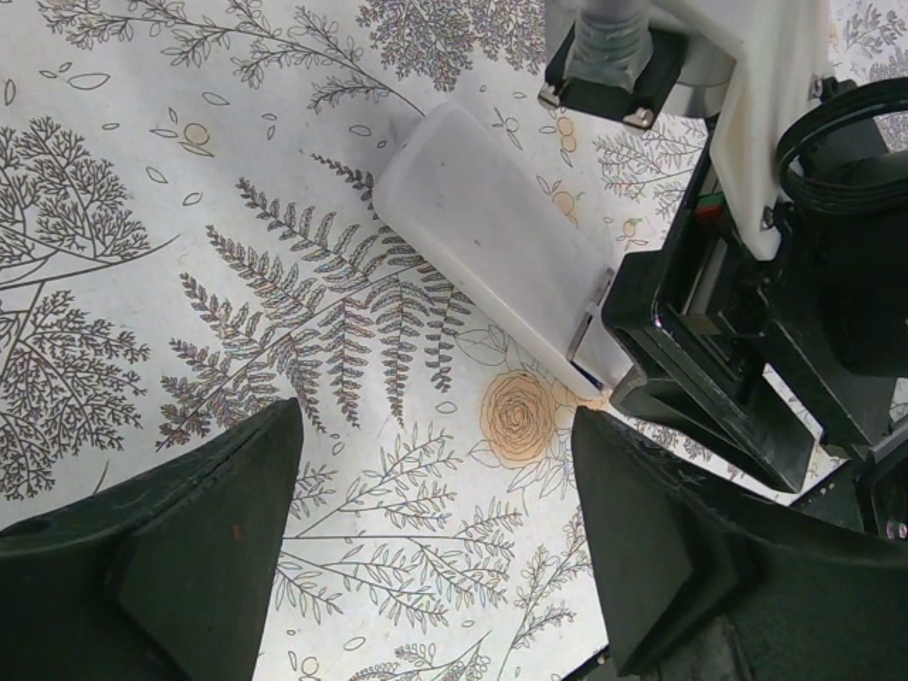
Operator: The remote sideways from the fingers: how far?
Robot: About 2.0 cm right, I think.
Operator: Going 15 cm along the direction the fingers point: short of the remote still? Write 1 for yes and 0 for no.
Robot: 0
